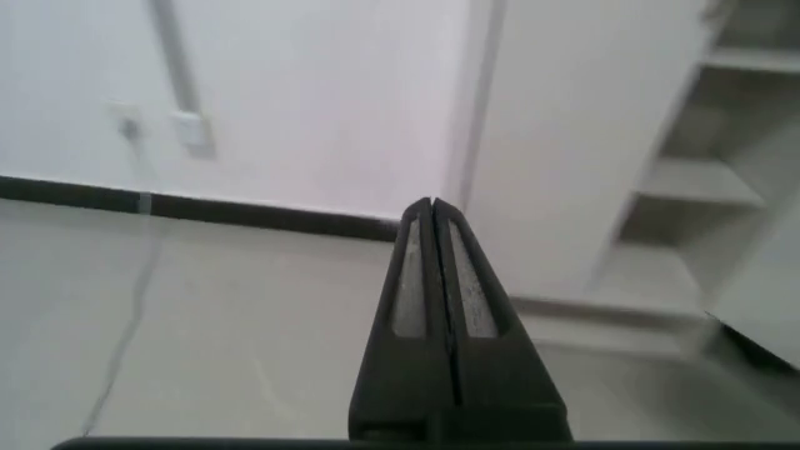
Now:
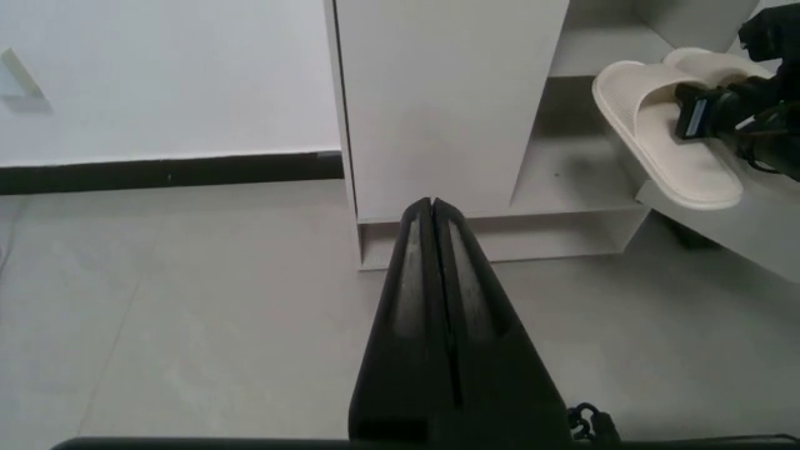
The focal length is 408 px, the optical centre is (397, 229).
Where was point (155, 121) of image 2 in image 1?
[292, 178]
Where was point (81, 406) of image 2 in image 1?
[198, 403]
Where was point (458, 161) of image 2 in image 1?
[550, 252]
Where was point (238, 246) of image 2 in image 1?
[338, 291]
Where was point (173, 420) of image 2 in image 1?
[270, 431]
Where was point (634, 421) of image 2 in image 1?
out of view
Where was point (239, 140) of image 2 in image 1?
[354, 202]
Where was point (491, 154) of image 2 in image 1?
[580, 251]
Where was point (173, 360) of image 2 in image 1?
[275, 379]
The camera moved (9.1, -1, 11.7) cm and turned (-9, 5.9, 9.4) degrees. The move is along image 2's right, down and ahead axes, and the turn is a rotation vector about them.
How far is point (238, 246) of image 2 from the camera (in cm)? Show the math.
Match in image 1: (338, 291)
Lens distortion: small
Corrected for the turn = (338, 291) rotated by (9, -5.9, -9.4) degrees = (301, 240)
Parallax in x = 301 - 238 = 63 px
Pixels from centre = 301 - 397 = -96 px
Depth = (focal length * move right - pixels from centre * move ahead) / parallax = (408 * 9.1 - (-96) * 11.7) / 63 = (3712.8 - (-1123.2)) / 63 = 4836 / 63 = 76.8 cm
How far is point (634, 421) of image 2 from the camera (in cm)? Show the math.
Match in image 1: out of view, so can't triangulate
Depth by eye ≈ 58.5 cm
